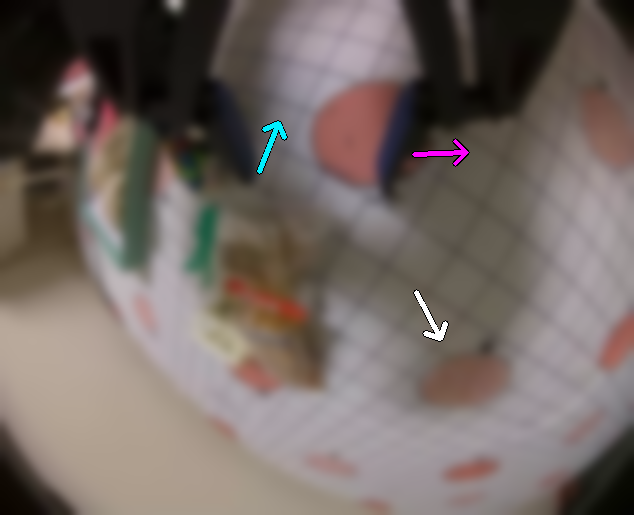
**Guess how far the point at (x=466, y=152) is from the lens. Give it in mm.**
106 mm.

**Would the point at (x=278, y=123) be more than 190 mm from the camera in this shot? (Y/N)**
N.

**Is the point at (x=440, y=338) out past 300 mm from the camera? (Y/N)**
N.

